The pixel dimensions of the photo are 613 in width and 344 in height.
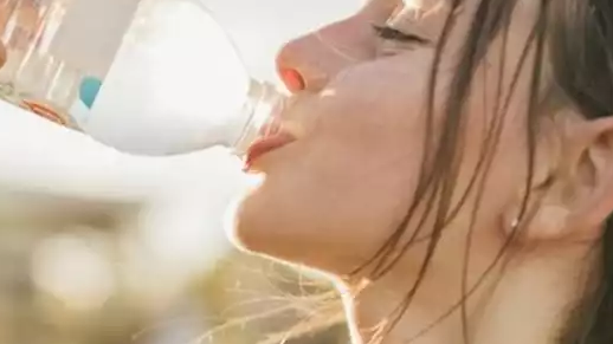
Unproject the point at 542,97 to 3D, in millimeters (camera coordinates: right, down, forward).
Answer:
(225, -71, 1605)

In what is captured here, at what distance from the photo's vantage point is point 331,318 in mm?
1925

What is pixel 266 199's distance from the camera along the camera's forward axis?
62.1 inches

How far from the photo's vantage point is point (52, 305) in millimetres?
8117

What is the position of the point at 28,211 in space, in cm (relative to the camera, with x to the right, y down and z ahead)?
(-127, 18, 755)

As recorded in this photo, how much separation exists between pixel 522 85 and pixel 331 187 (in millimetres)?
208

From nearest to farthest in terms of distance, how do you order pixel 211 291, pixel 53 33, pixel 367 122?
pixel 367 122, pixel 53 33, pixel 211 291

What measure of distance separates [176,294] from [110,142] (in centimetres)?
539

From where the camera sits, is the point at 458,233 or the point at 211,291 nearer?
the point at 458,233

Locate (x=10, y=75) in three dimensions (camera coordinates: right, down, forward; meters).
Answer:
(-0.33, -0.11, 1.85)

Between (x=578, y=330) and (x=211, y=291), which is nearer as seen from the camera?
(x=578, y=330)

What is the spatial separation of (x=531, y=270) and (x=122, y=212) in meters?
6.34

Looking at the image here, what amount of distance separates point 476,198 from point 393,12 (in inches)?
8.1

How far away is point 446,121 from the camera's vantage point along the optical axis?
1.56 metres

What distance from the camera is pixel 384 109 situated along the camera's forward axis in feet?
5.16

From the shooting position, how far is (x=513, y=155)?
1.60 metres

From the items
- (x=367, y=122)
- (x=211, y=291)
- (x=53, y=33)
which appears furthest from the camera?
(x=211, y=291)

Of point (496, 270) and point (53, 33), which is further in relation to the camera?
point (53, 33)

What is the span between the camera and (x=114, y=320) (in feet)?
27.5

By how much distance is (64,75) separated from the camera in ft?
6.32

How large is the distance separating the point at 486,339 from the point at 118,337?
6.74 meters

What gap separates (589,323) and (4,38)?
29.8 inches

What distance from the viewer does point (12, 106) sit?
1.85 meters
